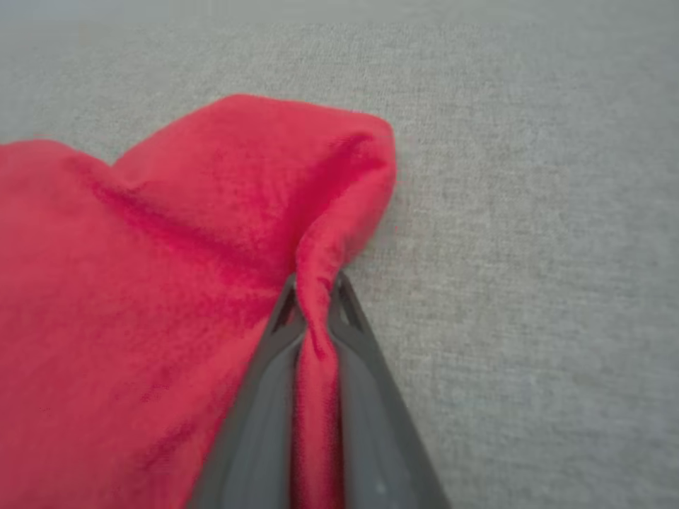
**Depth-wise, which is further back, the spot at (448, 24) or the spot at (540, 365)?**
the spot at (448, 24)

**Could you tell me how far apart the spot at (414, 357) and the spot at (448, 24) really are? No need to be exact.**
roughly 18 centimetres

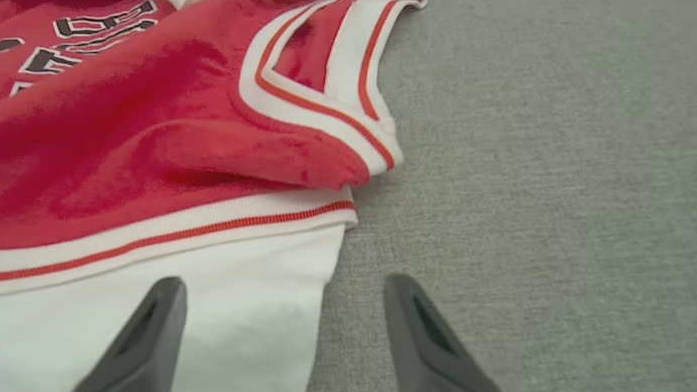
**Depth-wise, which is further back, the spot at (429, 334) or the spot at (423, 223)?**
the spot at (423, 223)

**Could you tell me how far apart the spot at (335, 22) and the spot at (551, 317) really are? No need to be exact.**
roughly 16 centimetres

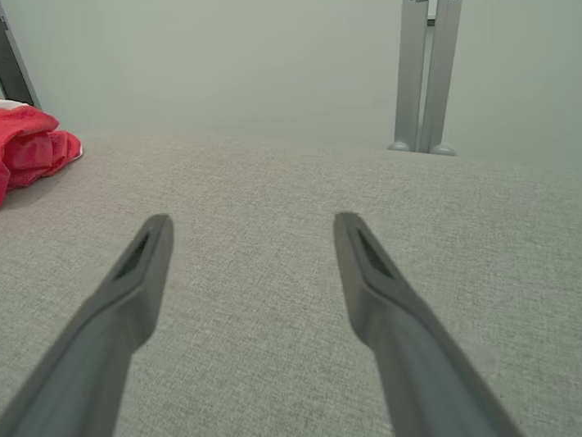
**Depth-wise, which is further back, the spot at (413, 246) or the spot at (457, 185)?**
the spot at (457, 185)

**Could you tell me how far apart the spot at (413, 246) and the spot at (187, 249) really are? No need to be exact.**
roughly 16 centimetres

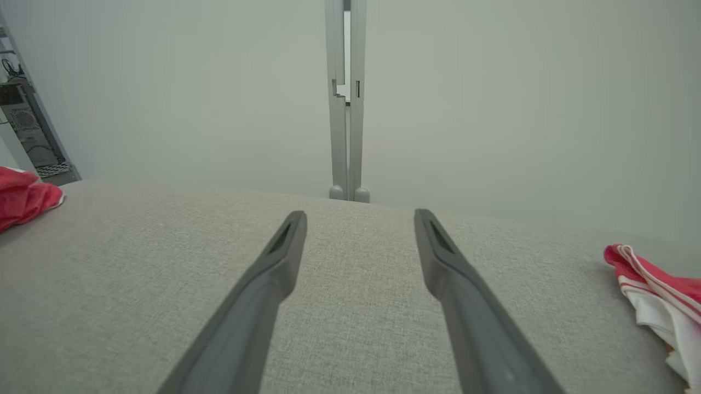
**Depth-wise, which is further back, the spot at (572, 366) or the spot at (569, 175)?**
the spot at (569, 175)

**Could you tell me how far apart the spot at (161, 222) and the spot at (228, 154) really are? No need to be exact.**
roughly 44 centimetres

